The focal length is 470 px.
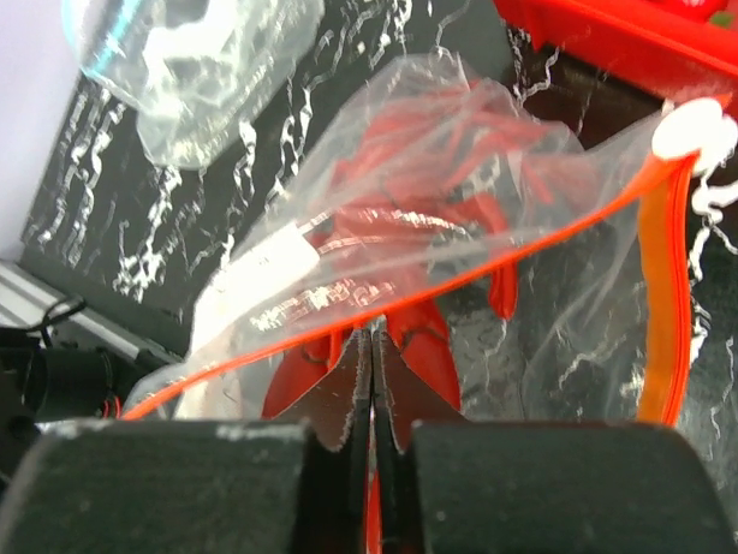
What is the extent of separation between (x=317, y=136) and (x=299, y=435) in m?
0.362

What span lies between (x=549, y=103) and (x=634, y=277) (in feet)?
0.389

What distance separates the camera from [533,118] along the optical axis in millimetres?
291

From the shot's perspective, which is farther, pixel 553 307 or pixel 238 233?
pixel 238 233

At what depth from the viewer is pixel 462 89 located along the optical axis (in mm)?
309

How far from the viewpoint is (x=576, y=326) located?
10.11 inches

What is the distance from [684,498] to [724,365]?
0.245 meters

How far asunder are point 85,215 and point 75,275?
0.066 meters

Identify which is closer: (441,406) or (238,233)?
(441,406)

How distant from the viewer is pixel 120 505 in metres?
0.031

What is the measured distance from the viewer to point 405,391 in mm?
95

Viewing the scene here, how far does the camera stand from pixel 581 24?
23.5cm

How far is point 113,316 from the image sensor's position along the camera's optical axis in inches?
18.00

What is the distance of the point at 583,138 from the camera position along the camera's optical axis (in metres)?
0.275

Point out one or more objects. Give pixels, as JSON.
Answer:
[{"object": "zipper", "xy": [505, 256]}]

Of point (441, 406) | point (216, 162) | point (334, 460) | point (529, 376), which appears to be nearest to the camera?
point (334, 460)

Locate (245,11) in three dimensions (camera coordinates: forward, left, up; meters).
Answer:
(0.446, 0.117, 0.252)

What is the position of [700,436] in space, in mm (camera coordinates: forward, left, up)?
(221, -159, -77)
